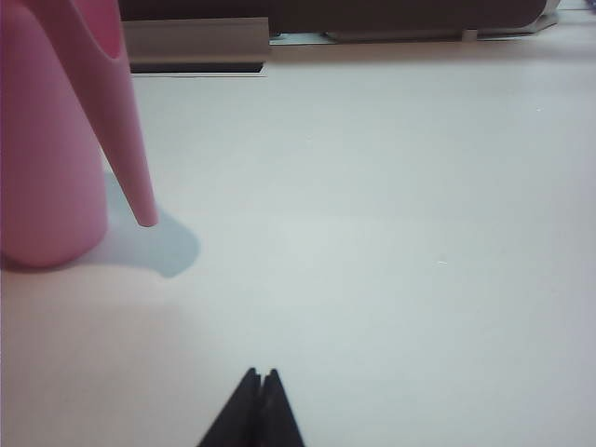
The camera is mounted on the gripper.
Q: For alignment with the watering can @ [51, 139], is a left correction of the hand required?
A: Yes.
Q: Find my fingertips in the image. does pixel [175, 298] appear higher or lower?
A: In the image, pixel [175, 298] appears higher than the fingertips.
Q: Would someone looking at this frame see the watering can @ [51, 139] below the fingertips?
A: No.
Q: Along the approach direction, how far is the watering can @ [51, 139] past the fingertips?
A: About 17.0 centimeters along the axis.
